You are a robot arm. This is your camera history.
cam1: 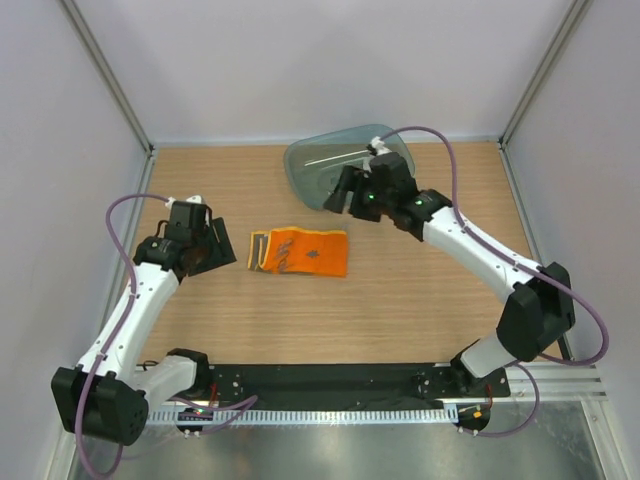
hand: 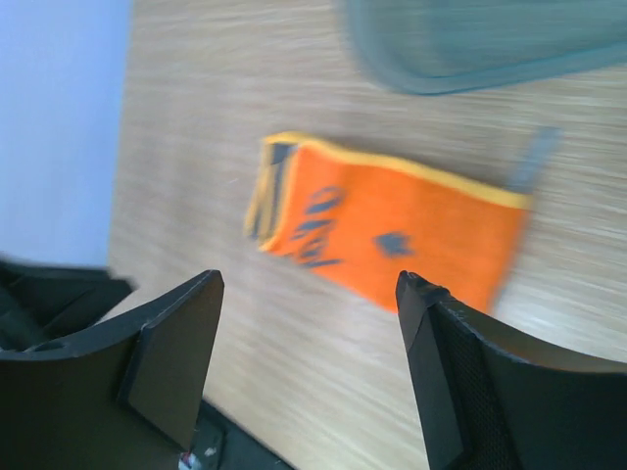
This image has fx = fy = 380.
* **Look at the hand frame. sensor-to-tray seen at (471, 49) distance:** 11.9 inches.
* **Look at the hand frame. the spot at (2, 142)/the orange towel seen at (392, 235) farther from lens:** The spot at (2, 142).
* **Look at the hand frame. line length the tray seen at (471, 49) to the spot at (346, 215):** 6.9 inches.
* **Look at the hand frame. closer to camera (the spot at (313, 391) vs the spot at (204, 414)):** The spot at (313, 391).
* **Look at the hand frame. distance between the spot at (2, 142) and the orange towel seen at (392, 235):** 22.6 inches.
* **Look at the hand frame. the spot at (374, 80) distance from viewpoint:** 13.9 inches.
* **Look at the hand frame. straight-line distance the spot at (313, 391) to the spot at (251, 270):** 6.0 inches.
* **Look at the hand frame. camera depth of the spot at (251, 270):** 18.0 inches.
